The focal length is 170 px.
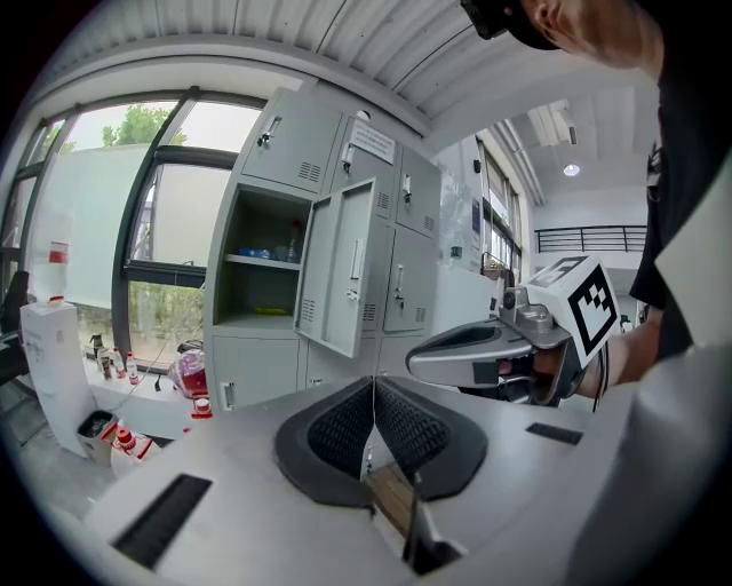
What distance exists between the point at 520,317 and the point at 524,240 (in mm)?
5919

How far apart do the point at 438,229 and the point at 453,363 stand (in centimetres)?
86.0

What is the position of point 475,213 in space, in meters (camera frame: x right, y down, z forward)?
(1.337, -0.988, 1.858)

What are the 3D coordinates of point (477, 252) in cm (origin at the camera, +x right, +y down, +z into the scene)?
(134.3, -49.1, 190.0)

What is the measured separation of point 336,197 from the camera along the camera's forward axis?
43.6 centimetres

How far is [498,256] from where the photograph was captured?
300.4cm

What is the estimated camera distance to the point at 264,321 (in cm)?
56.4

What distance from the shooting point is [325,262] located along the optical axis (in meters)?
0.439

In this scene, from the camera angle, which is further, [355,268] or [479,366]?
[355,268]

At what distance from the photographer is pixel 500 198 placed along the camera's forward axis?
326.5 centimetres

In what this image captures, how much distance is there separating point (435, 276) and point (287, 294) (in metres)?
0.758

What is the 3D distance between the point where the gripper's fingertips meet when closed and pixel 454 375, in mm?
61

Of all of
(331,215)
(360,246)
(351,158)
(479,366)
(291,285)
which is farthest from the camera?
(291,285)

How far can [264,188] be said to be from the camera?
0.430 meters

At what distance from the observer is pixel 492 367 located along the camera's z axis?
0.105 metres

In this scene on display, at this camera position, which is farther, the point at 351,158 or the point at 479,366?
the point at 351,158

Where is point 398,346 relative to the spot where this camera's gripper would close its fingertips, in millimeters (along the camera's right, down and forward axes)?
(124, 185, 623)

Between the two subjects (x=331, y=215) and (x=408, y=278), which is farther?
(x=408, y=278)

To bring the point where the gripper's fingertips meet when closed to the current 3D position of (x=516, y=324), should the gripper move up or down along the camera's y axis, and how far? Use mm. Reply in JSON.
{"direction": "up", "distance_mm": 24}

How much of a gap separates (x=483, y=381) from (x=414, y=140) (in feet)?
6.459

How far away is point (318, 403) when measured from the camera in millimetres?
72

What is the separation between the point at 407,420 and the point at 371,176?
74.8 centimetres

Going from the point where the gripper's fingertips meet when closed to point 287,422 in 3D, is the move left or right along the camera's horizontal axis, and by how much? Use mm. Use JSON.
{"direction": "left", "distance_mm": 40}

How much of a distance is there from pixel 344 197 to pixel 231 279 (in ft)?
2.000

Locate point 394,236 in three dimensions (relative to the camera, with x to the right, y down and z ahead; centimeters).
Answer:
(10.4, -22.8, 68.4)

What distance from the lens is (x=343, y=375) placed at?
604 millimetres

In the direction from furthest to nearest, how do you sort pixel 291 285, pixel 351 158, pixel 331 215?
pixel 291 285
pixel 351 158
pixel 331 215
